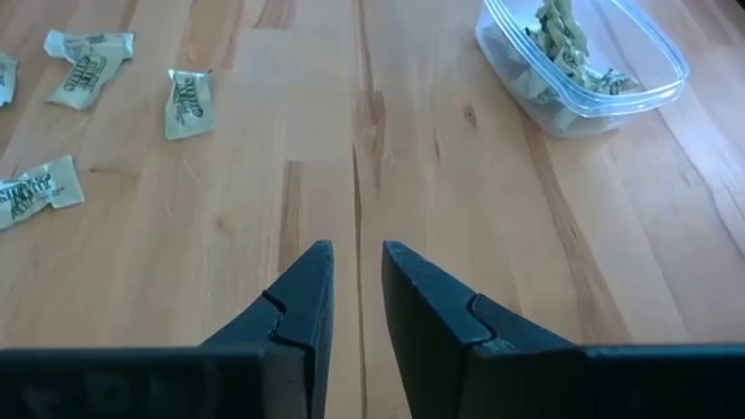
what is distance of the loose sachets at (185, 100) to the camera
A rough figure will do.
29 centimeters

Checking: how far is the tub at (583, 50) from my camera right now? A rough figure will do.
30 centimeters

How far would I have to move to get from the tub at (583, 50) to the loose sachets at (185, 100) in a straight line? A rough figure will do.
28 centimeters

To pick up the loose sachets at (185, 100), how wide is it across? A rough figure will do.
3 centimeters

